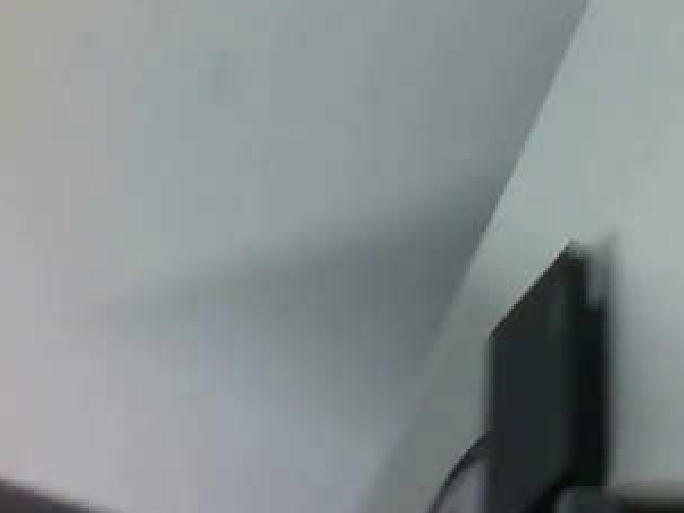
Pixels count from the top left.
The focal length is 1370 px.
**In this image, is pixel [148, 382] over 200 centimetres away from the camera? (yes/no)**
no

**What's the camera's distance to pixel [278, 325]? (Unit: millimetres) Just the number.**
1446

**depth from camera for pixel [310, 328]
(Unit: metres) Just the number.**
1.458

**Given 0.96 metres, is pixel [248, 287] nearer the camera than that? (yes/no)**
no

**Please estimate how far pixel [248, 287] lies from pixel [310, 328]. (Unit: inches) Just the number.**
3.3

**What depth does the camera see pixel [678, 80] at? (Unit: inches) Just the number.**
39.7

